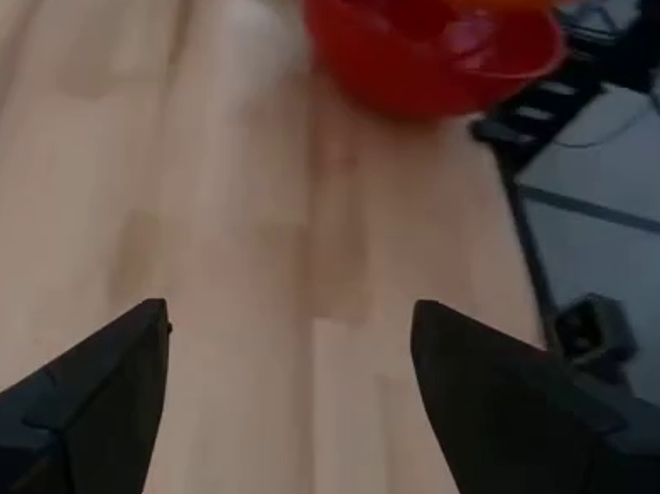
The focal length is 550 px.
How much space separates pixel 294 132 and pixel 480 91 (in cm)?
16.1

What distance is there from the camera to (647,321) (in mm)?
2007

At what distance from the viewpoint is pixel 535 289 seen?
492 mm

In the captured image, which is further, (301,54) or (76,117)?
(301,54)

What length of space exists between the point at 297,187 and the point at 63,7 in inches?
11.21

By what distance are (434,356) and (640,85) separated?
0.82 meters

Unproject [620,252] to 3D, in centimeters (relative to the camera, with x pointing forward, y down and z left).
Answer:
(217.7, 1.7, -105.9)

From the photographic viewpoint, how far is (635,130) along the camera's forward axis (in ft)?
9.00

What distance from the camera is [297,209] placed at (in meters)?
0.44

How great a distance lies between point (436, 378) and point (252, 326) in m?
0.28

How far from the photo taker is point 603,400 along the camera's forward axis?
7.3 cm

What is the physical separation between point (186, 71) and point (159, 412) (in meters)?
0.45

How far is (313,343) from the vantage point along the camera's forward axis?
14.85 inches

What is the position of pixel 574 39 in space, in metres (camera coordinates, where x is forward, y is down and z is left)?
(0.730, -0.263, -0.305)

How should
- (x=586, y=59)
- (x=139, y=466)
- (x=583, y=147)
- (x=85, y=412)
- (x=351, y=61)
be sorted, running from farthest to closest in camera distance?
(x=583, y=147) > (x=586, y=59) > (x=351, y=61) > (x=139, y=466) > (x=85, y=412)

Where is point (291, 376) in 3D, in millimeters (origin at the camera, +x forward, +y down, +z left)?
(357, 84, 26)

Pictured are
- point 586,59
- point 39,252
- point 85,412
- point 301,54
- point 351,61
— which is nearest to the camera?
point 85,412

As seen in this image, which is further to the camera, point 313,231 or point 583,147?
point 583,147

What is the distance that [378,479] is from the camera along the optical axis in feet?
1.12

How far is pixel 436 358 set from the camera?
0.327ft

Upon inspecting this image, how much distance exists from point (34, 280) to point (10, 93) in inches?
6.89

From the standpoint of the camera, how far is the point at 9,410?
0.06 metres

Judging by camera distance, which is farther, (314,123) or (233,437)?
(314,123)
